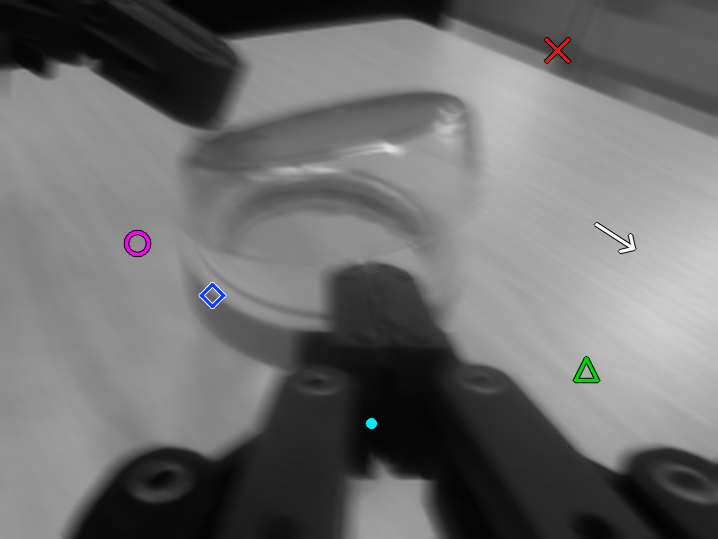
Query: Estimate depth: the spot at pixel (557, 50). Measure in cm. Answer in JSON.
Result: {"estimate_cm": 156.7}
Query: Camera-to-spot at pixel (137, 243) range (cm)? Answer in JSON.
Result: {"estimate_cm": 26.5}
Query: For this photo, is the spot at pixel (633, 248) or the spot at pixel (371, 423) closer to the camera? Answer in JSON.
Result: {"estimate": "spot at pixel (371, 423)"}
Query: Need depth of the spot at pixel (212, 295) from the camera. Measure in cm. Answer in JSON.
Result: {"estimate_cm": 11.7}
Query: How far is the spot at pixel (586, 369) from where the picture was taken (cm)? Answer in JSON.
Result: {"estimate_cm": 23.5}
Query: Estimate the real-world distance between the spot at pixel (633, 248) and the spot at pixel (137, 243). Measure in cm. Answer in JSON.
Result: {"estimate_cm": 30.1}
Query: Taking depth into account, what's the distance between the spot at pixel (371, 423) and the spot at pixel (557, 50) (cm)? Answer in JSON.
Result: {"estimate_cm": 176.1}
